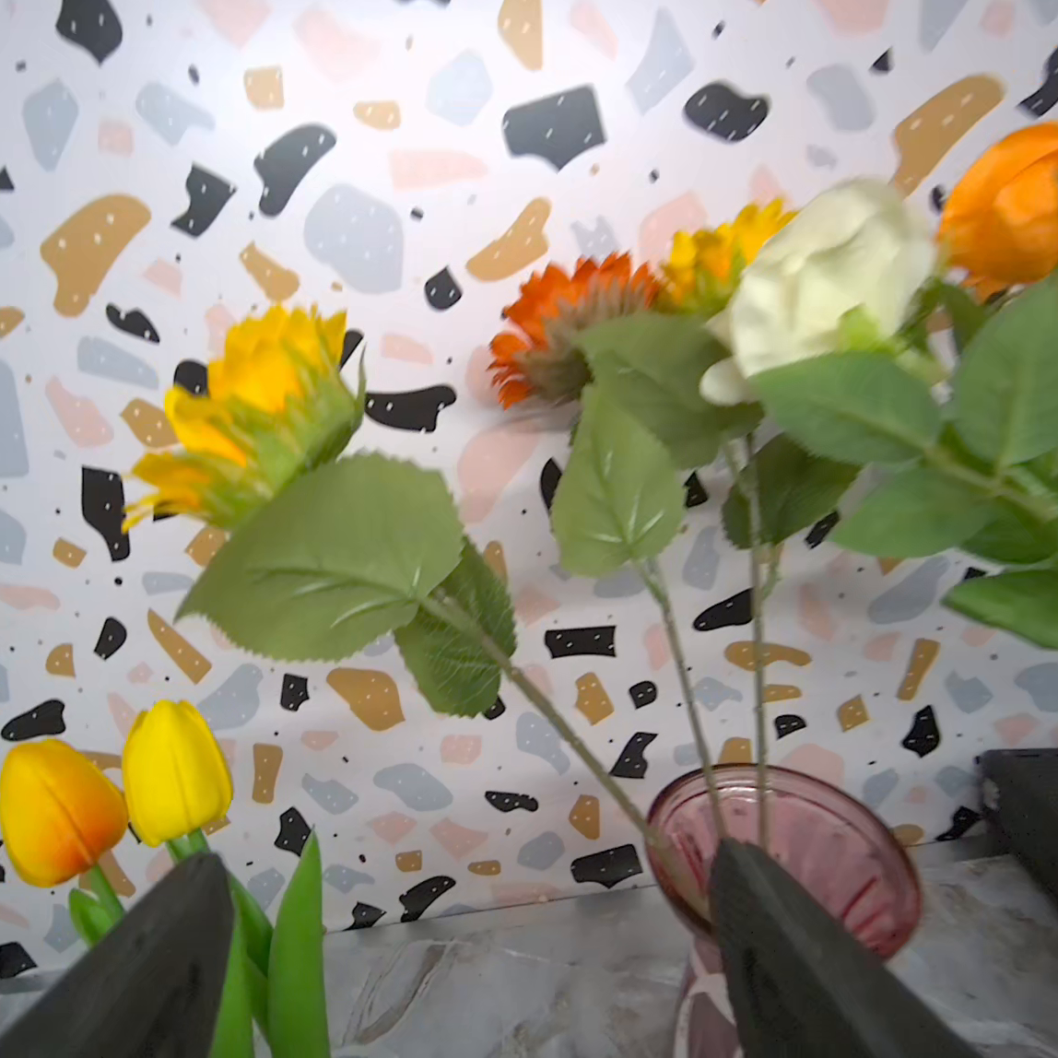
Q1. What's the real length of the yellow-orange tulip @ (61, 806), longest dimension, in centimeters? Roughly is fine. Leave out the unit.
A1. 4

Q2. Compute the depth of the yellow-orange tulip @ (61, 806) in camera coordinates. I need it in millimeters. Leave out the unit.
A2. 194

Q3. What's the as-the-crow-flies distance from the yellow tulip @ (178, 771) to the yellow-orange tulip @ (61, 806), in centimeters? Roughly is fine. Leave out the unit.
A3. 3

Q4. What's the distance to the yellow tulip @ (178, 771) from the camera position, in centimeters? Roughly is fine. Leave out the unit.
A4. 20

